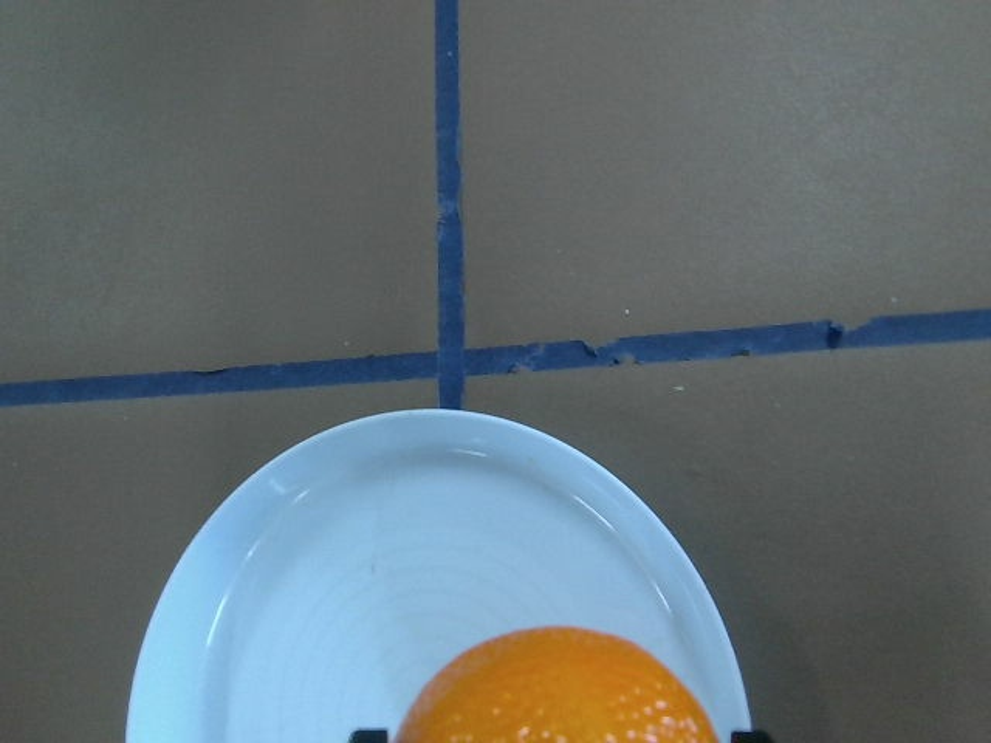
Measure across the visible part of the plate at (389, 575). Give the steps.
Physical size: about 16.9 cm
Edges: (171, 578), (697, 573)
Size in pixels = sqrt((697 - 171)^2 + (578 - 573)^2) = 526 px
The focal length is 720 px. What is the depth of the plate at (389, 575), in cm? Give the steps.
Depth = focal length * physical size / size in pixels = 720 * 16.9 / 526 = 23.1 cm
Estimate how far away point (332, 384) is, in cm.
26.4
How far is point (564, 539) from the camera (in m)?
0.226
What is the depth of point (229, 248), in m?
0.289
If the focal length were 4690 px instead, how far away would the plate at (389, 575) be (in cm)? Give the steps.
Depth = focal length * physical size / size in pixels = 4690 * 16.9 / 526 = 150.7 cm
